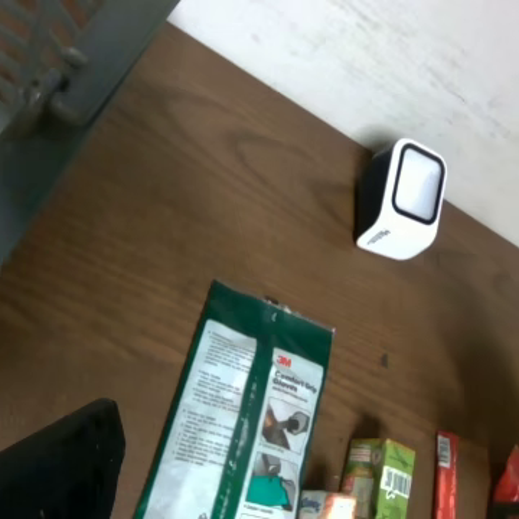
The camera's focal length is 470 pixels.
In the left-right direction, how far is the green packet seen at 234,444 from the fingers?
79 mm to the left
What advance is still needed to bring the fingertips level with the green packet seen at 234,444?
211 mm
